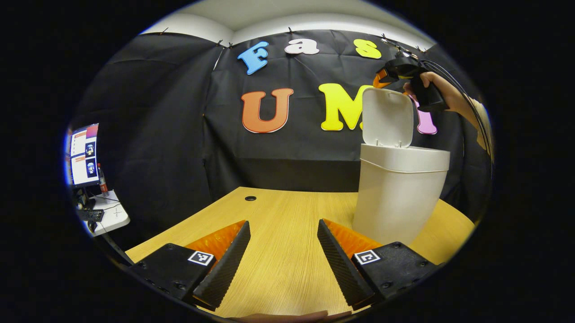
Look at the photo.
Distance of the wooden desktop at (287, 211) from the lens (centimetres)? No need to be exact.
about 50 centimetres

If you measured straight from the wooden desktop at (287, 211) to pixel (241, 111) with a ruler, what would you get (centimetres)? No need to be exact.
about 63 centimetres

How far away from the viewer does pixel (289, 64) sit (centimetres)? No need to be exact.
about 65 centimetres

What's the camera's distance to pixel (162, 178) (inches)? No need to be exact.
about 21 inches

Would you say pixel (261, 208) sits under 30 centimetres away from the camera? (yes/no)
no

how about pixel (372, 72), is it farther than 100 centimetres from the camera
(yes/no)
no

